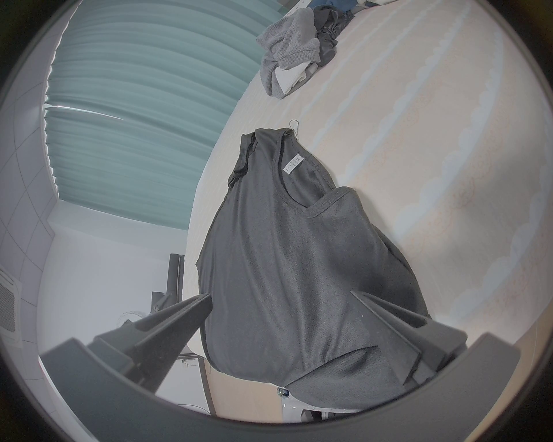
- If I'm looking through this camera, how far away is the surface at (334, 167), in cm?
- 15.9 centimetres
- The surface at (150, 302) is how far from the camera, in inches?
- 62.2 inches
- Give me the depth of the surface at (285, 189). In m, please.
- 0.210 metres
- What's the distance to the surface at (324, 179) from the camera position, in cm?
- 15.9 centimetres
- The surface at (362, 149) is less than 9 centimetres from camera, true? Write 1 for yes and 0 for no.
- 0
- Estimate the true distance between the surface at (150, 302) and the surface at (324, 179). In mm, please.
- 2635 millimetres
